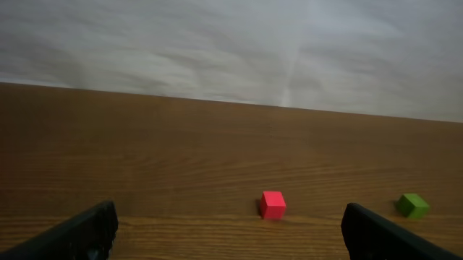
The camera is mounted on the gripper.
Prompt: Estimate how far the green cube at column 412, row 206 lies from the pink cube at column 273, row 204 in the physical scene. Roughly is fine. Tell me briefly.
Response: About 0.23 meters, straight-line.

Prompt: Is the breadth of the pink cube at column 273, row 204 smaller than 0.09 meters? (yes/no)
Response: Yes.

